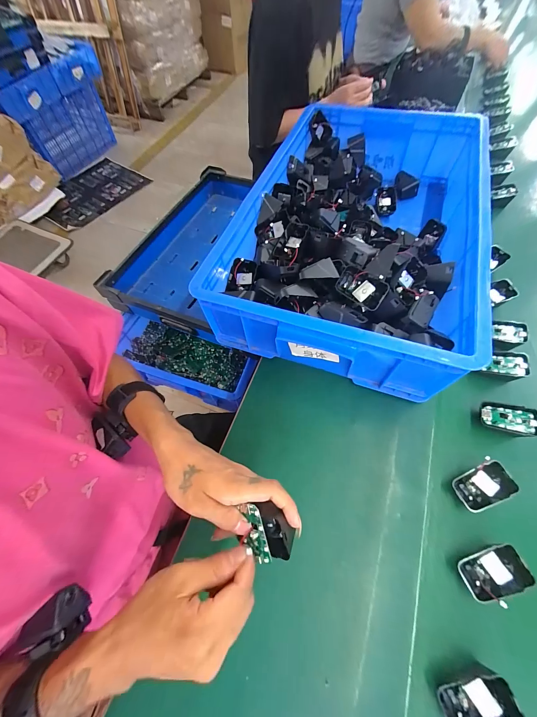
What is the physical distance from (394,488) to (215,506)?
0.26 m

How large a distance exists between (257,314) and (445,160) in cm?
67.4

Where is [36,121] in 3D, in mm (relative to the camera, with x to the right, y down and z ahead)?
(-1464, -1498, 1679)

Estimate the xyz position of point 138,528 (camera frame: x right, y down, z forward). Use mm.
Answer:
(-192, 251, 393)

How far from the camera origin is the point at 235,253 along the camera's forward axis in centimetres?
47.7

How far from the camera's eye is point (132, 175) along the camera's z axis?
204.3cm

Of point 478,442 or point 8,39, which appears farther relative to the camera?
point 8,39

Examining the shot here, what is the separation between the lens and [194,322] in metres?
0.63

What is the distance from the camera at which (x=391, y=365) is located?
37.3 cm

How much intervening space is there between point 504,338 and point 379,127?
57.3 centimetres

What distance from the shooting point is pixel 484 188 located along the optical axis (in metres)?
0.44

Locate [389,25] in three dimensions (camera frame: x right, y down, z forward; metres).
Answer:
(0.510, -1.407, 1.122)

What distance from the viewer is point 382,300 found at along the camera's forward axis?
38.6 centimetres

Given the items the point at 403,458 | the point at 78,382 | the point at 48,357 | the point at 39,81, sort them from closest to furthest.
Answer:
the point at 48,357, the point at 78,382, the point at 403,458, the point at 39,81

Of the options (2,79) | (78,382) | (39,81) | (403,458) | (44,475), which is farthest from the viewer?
(39,81)

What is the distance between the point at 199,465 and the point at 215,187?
1.02 meters

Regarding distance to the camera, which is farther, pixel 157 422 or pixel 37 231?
pixel 37 231

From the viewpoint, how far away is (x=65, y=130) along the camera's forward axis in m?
1.96

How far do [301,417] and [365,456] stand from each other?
0.364 feet

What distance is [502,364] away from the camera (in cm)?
44.0

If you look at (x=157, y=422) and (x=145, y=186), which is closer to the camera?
(x=157, y=422)

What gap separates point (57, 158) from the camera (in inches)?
78.63

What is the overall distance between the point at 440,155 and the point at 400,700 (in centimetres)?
96.3
